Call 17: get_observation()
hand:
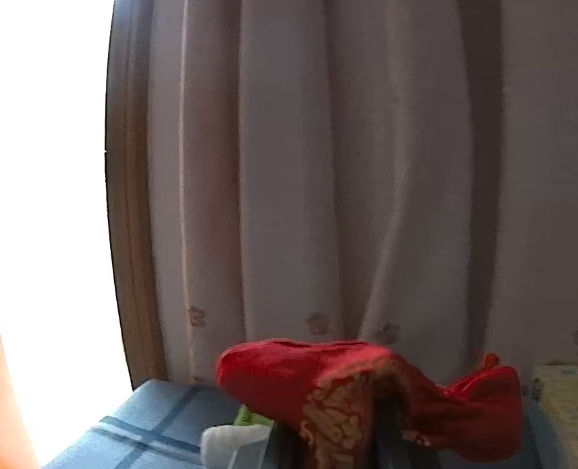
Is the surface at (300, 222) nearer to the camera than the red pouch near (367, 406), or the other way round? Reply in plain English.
Of the two, the red pouch near (367, 406) and the surface at (300, 222), the one nearest the camera is the red pouch near (367, 406).

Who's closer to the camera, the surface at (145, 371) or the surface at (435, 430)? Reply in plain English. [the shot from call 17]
Of the two, the surface at (145, 371) and the surface at (435, 430), the one nearest the camera is the surface at (435, 430).

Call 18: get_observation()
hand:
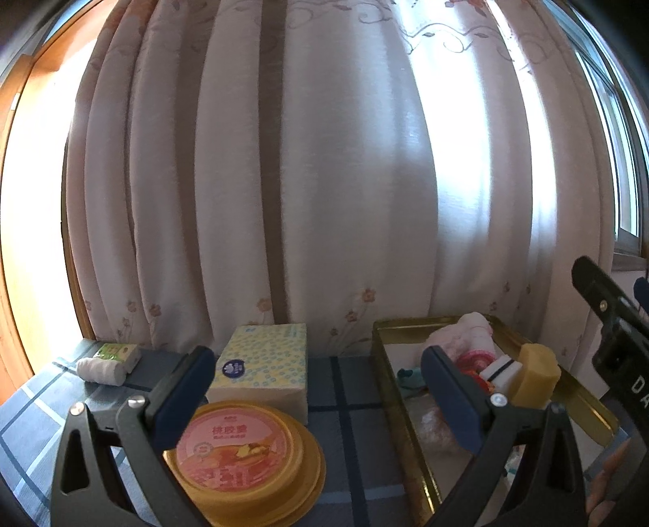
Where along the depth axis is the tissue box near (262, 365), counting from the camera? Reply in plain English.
In this image, the depth of the tissue box near (262, 365) is roughly 0.219 m.

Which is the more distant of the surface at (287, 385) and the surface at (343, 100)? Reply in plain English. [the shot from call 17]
Of the surface at (287, 385) and the surface at (343, 100), the more remote from the camera is the surface at (343, 100).

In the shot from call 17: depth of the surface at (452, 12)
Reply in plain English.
The surface at (452, 12) sits 0.250 m from the camera.

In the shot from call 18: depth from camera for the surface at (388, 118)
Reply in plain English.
The distance from the camera to the surface at (388, 118) is 0.236 m.

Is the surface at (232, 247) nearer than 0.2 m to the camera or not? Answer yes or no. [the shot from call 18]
No.

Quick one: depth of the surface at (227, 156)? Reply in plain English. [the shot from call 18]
Along the camera's viewing axis, the surface at (227, 156) is 0.244 m out.

